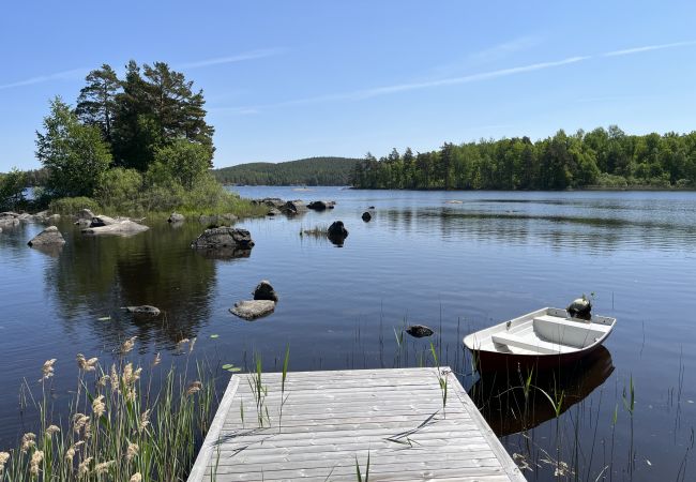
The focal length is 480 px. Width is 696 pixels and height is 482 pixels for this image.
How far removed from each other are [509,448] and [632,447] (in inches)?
98.4

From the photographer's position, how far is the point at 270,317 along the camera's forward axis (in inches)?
737

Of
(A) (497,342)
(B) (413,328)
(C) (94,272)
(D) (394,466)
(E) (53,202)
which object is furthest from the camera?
(E) (53,202)

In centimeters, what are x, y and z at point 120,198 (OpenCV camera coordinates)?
(-3026, -562, 6359)

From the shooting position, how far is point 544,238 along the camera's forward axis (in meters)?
41.3

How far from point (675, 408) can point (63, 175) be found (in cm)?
7226

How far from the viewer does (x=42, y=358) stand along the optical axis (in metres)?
14.2

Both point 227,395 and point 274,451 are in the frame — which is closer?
point 274,451

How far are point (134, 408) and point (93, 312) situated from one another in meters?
13.6

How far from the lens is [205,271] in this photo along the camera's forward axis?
27.5 m

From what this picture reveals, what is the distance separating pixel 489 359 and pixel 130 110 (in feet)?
244

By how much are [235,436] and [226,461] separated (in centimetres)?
71

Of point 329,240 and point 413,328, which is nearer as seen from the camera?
point 413,328

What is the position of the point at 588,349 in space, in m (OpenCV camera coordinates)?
(6.34, 2.87, 12.61)

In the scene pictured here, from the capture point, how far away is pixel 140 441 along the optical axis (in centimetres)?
630

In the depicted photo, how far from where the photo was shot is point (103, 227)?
45438 mm

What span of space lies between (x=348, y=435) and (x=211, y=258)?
25.6m

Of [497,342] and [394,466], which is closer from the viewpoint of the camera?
[394,466]

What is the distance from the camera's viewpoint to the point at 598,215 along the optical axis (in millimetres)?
63750

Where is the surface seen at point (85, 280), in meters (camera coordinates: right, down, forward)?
(-13.70, 2.04, 24.92)

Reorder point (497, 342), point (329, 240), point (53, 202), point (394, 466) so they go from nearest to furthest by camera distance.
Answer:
point (394, 466) < point (497, 342) < point (329, 240) < point (53, 202)

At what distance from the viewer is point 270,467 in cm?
720

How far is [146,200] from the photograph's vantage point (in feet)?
206
